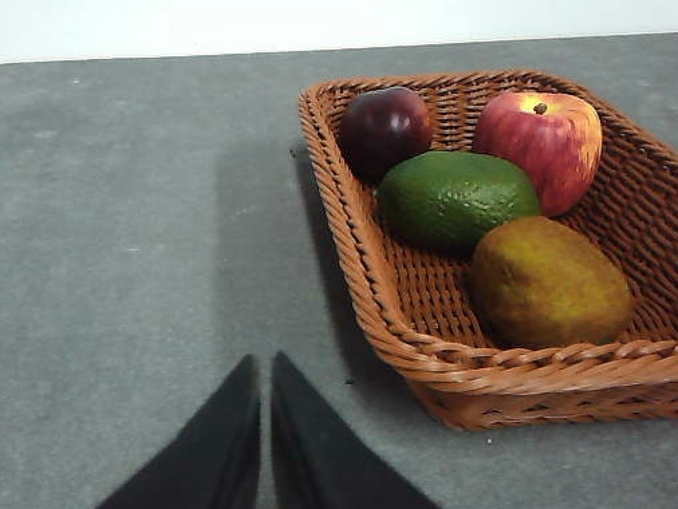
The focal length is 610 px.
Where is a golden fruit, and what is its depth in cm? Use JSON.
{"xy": [548, 281], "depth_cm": 25.5}
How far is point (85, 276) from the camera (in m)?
0.348
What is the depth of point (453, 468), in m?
0.239
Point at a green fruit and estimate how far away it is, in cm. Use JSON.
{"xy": [457, 197], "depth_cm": 31.0}
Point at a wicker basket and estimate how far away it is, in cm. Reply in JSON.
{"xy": [457, 346], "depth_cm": 21.0}
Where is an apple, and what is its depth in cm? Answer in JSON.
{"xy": [540, 143], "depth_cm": 33.2}
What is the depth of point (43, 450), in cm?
25.0
